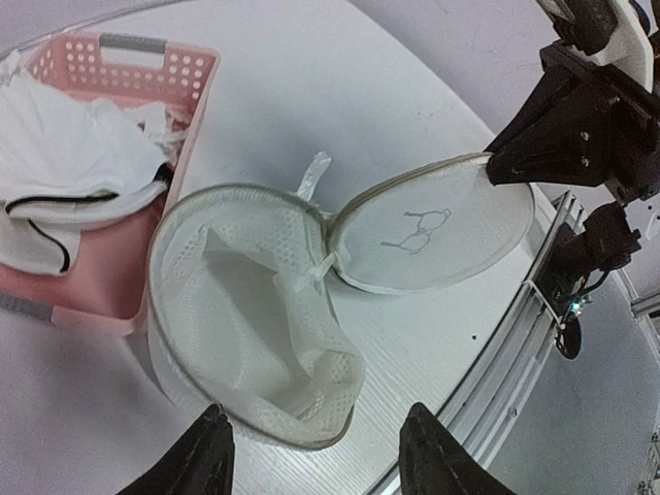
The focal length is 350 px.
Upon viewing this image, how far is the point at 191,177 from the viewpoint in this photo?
34.2 centimetres

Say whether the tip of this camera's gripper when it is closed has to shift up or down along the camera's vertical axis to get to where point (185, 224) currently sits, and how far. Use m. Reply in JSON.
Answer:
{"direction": "up", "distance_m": 0.062}

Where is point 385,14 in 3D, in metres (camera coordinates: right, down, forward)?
(0.140, -0.499, 0.654)

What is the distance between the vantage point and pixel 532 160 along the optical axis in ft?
0.59

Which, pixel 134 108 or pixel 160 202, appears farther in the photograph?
pixel 134 108

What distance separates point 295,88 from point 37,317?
0.41m

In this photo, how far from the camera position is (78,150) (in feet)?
0.85

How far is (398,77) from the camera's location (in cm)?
55.9

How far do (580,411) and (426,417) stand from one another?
496mm

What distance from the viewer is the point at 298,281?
22.1 centimetres

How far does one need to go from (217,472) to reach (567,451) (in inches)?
19.64

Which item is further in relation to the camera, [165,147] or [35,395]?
[165,147]

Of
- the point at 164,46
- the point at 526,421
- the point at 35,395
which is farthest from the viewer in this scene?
the point at 526,421

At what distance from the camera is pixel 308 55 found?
1.649ft

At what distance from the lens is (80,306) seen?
24.9 cm

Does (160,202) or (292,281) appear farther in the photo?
(160,202)

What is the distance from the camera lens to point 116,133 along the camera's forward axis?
0.29m

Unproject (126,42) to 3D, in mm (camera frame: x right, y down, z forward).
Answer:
(-208, -212, 293)

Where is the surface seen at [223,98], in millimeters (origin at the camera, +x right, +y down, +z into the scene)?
(-123, -179, 404)

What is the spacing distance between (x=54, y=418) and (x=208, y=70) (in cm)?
36.0

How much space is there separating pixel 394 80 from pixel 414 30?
0.20 metres

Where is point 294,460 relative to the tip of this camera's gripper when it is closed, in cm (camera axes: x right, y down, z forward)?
(-2.2, 13.1, 16.4)

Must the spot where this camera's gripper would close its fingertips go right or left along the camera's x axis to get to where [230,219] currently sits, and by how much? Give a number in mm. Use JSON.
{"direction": "left", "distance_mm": 50}

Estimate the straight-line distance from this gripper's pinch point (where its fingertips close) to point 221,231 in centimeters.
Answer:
12.8

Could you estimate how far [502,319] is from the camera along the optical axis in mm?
402

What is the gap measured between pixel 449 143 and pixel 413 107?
0.08 metres

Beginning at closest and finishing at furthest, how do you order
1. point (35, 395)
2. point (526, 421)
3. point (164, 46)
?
1. point (35, 395)
2. point (164, 46)
3. point (526, 421)
